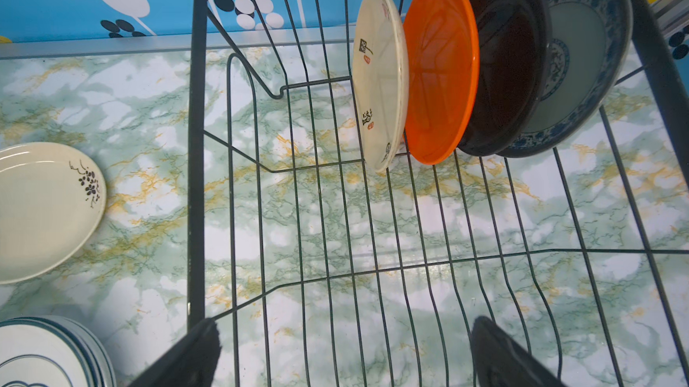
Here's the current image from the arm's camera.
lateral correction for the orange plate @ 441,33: right 0.088 m
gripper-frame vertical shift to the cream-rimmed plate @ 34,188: down 0.057 m
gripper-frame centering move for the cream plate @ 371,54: right 0.032 m, then up 0.080 m
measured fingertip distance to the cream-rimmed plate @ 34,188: 0.435 m
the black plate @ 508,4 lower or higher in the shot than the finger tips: higher
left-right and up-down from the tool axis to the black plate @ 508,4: right 0.136 m, then up 0.116 m
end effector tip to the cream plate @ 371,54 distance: 0.250 m
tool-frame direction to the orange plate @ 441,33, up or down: up
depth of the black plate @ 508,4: 0.212 m
